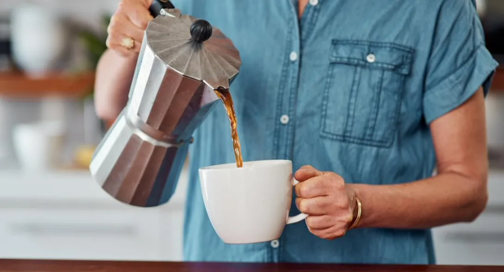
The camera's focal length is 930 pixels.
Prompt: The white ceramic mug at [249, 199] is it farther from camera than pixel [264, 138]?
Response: No.

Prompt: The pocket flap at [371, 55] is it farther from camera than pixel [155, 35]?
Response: Yes.

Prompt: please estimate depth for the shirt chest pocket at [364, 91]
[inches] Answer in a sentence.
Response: From where the picture was taken, the shirt chest pocket at [364, 91] is about 48.3 in away.

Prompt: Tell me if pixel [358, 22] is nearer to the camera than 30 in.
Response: No.

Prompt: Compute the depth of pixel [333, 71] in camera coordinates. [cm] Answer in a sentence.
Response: In camera coordinates, pixel [333, 71] has a depth of 123.3 cm.

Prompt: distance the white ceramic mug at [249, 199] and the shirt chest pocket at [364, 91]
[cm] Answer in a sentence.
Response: The vector from the white ceramic mug at [249, 199] to the shirt chest pocket at [364, 91] has a length of 29.1 cm.

